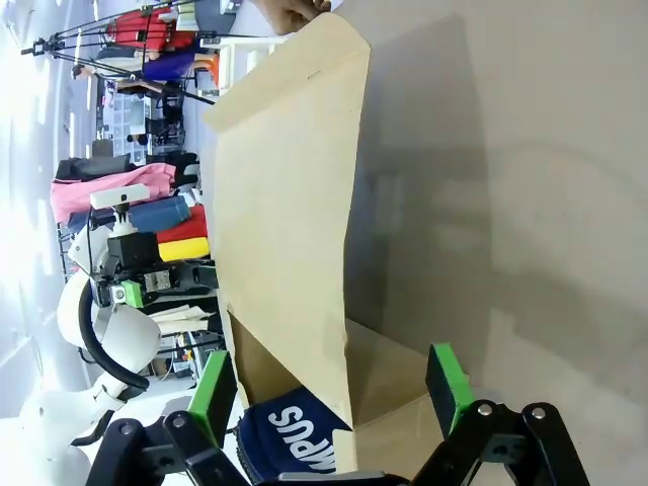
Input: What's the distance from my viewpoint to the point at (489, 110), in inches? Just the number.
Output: 6.3
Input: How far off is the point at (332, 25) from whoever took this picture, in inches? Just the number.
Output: 5.8
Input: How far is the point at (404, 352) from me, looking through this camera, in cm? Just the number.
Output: 24.0
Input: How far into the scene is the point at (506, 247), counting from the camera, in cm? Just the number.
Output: 16.6
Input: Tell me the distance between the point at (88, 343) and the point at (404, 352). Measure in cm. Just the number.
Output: 37.6
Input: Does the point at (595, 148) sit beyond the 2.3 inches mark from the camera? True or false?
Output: true
